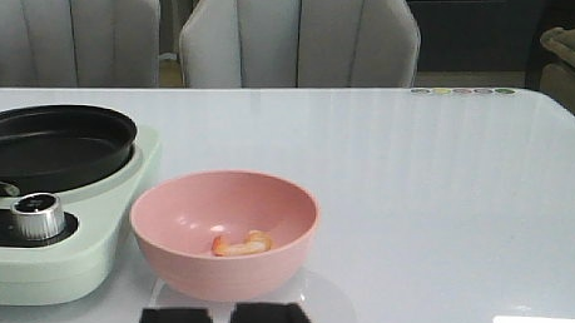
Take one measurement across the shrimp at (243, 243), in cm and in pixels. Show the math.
True span ≈ 4.5 cm
Edges: (211, 248), (271, 239)
Span in pixels = √((271 − 211)² + (248 − 239)²) = 61 px
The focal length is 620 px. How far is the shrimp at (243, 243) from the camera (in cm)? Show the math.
Depth = focal length × true span / span in pixels = 620 × 4.5 / 61 = 45.7 cm
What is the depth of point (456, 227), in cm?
51.9
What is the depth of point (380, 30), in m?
1.21
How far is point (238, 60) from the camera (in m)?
1.31
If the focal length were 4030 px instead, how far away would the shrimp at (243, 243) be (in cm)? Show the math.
Depth = focal length × true span / span in pixels = 4030 × 4.5 / 61 = 297.3 cm
